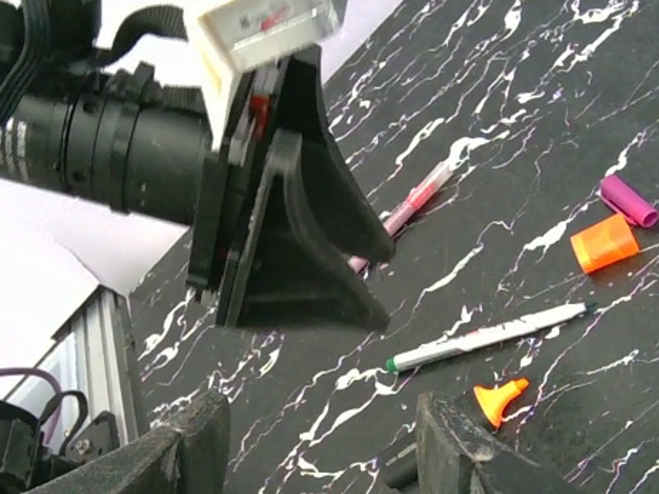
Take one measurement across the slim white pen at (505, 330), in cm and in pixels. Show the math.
Physical size ≈ 13.3 cm
Endpoints: (385, 366), (595, 304)
Apparent size = √((595 − 385)² + (366 − 304)²) = 219 px
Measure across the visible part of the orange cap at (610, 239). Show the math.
Physical size ≈ 3.1 cm
Endpoints: (576, 256), (630, 231)
Apparent size = √((630 − 576)² + (256 − 231)²) = 60 px
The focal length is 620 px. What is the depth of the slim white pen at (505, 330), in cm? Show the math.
Distance from the camera = focal length × physical size / apparent size = 620 × 13.3 / 219 = 37.7 cm
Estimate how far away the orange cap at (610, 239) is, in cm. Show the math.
Distance from the camera = focal length × physical size / apparent size = 620 × 3.1 / 60 = 32.0 cm
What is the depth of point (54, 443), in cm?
65.2
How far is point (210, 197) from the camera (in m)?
0.248
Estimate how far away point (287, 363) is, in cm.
48.1
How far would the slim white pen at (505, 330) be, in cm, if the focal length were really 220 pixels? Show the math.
Distance from the camera = focal length × physical size / apparent size = 220 × 13.3 / 219 = 13.4 cm
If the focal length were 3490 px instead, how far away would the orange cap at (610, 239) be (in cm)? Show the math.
Distance from the camera = focal length × physical size / apparent size = 3490 × 3.1 / 60 = 180.3 cm
